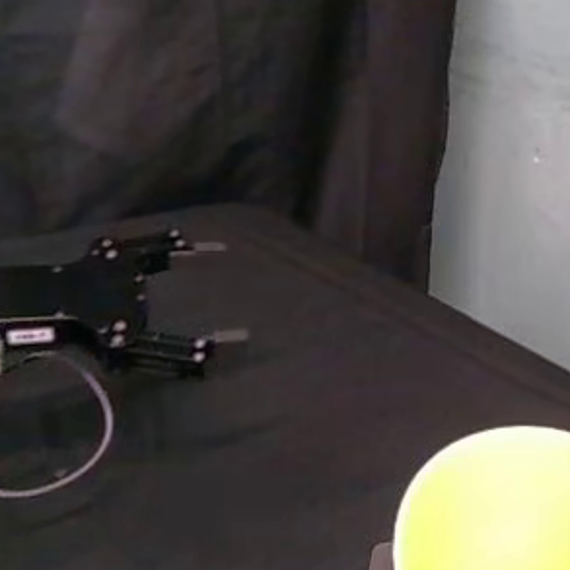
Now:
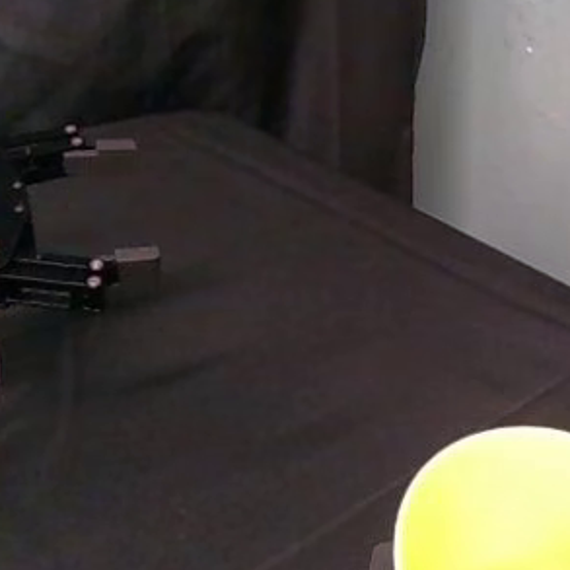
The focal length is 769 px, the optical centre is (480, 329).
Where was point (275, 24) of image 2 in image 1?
[315, 131]
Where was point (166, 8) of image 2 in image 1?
[224, 117]
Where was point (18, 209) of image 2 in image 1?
[140, 297]
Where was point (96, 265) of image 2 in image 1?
[200, 344]
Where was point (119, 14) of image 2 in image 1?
[184, 122]
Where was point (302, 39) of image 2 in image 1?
[337, 144]
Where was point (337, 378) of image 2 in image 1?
[374, 441]
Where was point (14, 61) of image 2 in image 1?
[93, 159]
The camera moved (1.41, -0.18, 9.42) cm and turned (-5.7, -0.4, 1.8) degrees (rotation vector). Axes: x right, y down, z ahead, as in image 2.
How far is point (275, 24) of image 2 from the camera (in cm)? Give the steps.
In image 1: (315, 131)
Lens distortion: small
With the camera's turn undone = (315, 131) rotated by (5.7, 0.4, -1.8) degrees = (308, 53)
Disparity in x = 308 - 275 = 33 px
Pixels from centre = 308 - 480 = -172 px
Depth = (focal length · move right - pixels from centre · move ahead) / disparity = (769 · 1.41 - (-172) · 9.42) / 33 = (1084.29 - (-1620.24)) / 33 = 2704.53 / 33 = 82.0 cm
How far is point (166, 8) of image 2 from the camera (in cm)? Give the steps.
In image 1: (224, 117)
Lens distortion: small
With the camera's turn undone = (224, 117) rotated by (5.7, 0.4, -1.8) degrees = (214, 41)
Disparity in x = 214 - 166 = 48 px
Pixels from centre = 214 - 480 = -266 px
Depth = (focal length · move right - pixels from centre · move ahead) / disparity = (769 · 1.41 - (-266) · 9.42) / 48 = (1084.29 - (-2505.72)) / 48 = 3590.01 / 48 = 74.8 cm
